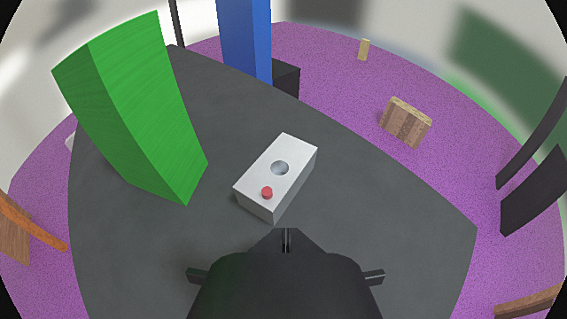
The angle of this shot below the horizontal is 51°.
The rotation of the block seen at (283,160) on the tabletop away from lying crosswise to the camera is 58°.
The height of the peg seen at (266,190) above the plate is 1 cm.
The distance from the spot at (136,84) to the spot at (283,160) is 19 cm.
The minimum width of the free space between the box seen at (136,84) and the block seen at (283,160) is 8 cm.
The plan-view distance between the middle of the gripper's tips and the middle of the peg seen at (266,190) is 6 cm.
